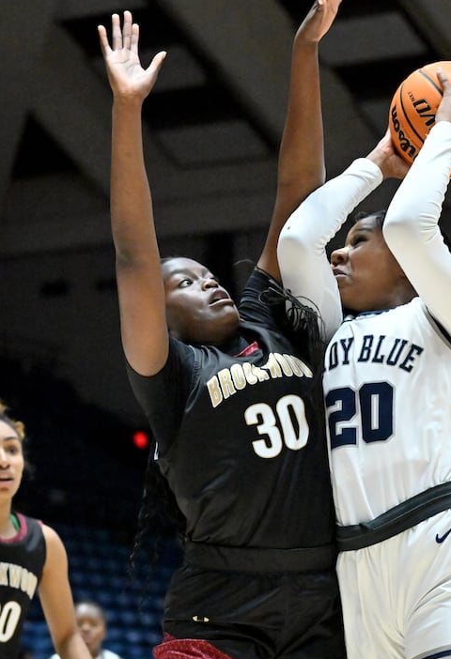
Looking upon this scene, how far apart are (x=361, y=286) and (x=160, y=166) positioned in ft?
95.8

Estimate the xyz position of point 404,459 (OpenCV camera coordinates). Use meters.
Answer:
(0.44, 0.32, 5.99)

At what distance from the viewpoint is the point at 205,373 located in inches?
253

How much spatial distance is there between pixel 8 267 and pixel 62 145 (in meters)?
5.86

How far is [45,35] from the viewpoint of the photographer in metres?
29.9

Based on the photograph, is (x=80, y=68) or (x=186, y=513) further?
(x=80, y=68)

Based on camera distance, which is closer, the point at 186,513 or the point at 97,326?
the point at 186,513

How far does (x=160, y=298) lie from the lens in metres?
6.13

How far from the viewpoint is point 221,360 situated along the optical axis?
651cm

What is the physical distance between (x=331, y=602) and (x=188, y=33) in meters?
24.7

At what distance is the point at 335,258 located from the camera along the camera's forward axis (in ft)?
22.9

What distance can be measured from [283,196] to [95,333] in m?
32.8

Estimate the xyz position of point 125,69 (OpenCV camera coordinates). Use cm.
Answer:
(-26, -66, 623)

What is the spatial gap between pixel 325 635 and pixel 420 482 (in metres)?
0.49

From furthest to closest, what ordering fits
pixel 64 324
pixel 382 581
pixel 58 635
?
1. pixel 64 324
2. pixel 58 635
3. pixel 382 581

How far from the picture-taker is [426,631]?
18.7 feet

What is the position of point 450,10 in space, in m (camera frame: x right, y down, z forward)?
(2.58, -3.66, 27.95)

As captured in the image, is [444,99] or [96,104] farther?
[96,104]

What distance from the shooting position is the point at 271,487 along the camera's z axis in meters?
6.19

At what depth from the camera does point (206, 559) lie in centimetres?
621

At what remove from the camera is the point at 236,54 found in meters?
30.4

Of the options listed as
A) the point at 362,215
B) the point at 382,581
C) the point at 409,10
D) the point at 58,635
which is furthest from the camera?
the point at 409,10

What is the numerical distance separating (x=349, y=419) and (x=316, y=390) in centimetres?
30
